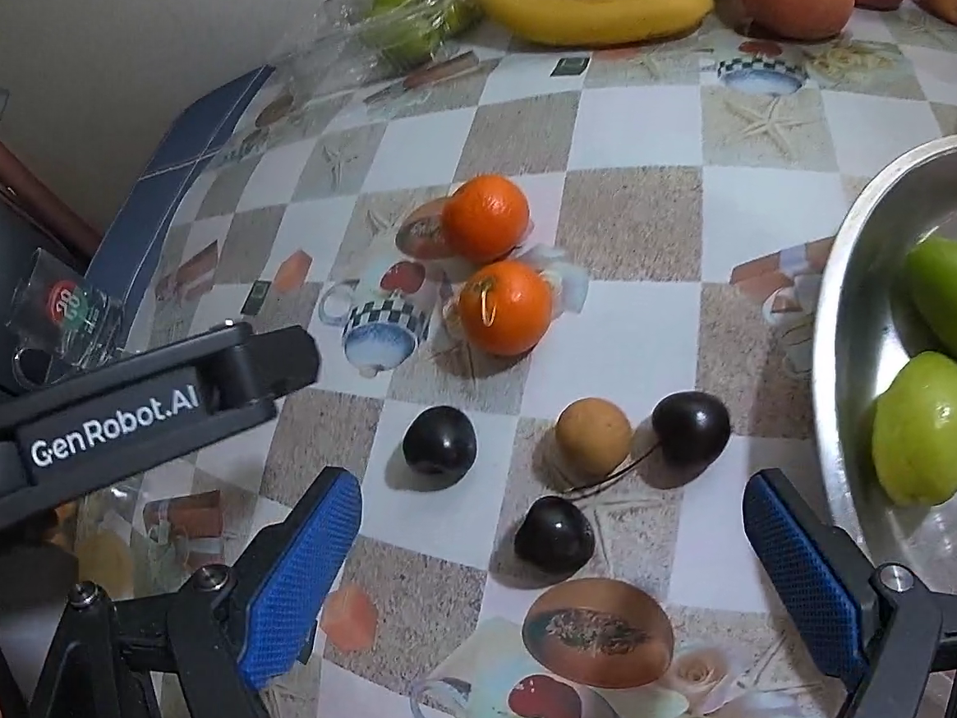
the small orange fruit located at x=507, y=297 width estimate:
4 centimeters
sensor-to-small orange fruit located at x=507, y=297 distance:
19 centimeters
